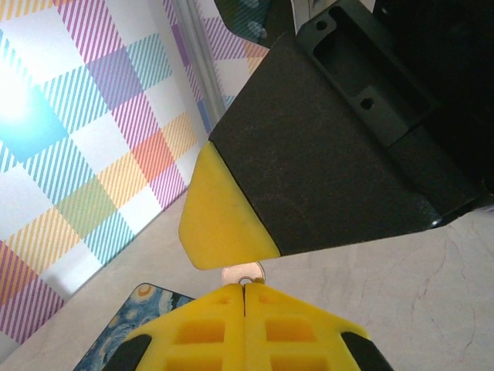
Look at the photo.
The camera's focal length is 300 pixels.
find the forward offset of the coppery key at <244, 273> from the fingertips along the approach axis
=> 0.2 inches
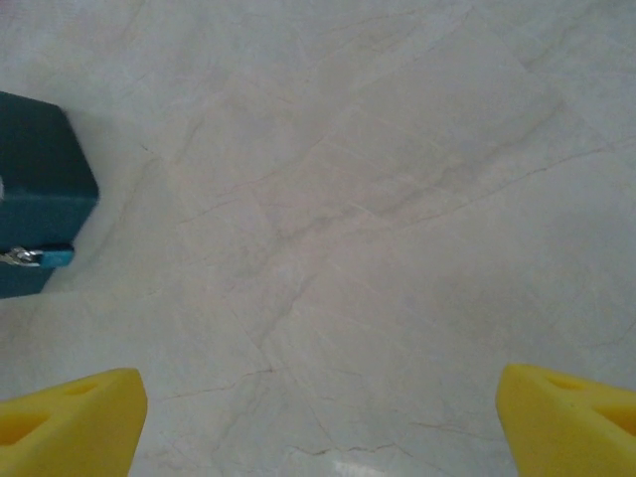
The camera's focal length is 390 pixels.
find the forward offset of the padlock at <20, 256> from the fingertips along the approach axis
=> 9.2 inches
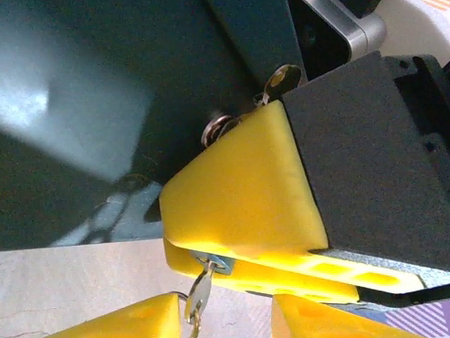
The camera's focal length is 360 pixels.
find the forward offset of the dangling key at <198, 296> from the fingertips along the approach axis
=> 0.3 inches
